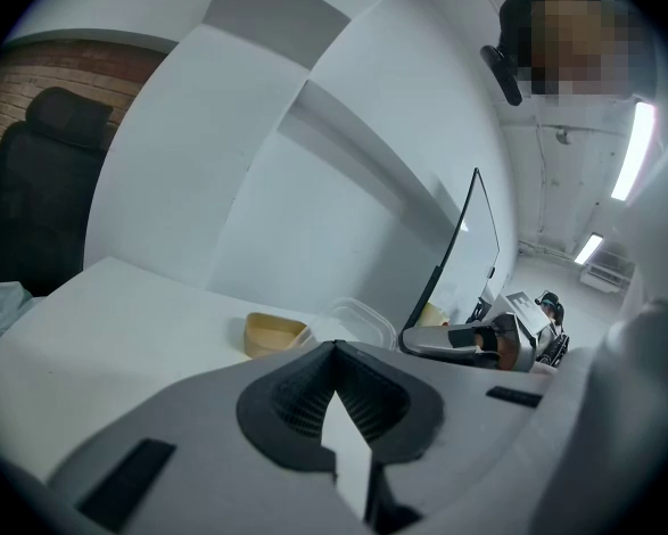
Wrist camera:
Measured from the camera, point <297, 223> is 67 centimeters away.
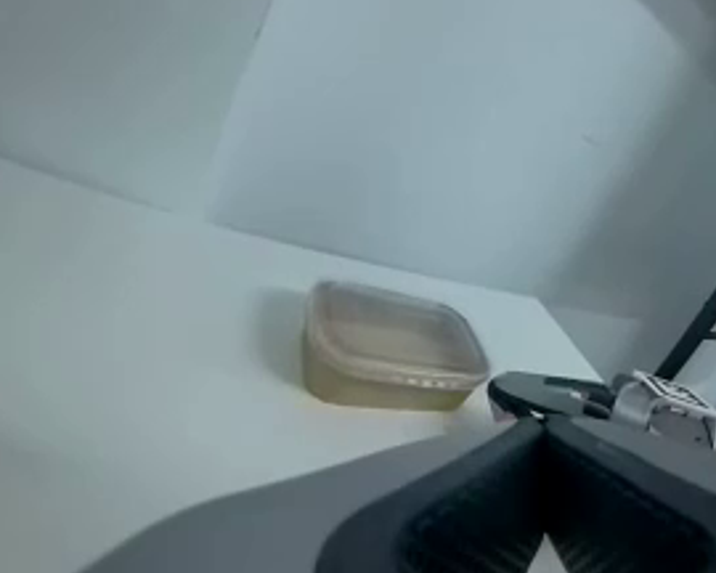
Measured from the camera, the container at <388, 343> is 34 centimeters away.
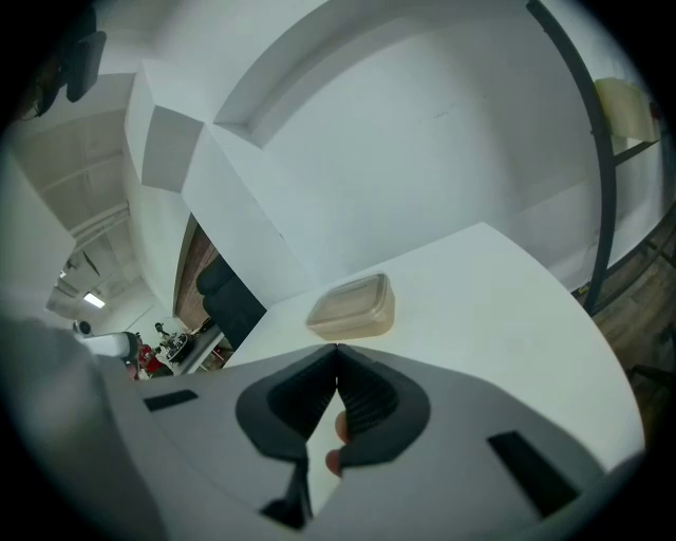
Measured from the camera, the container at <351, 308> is 25 centimeters away.
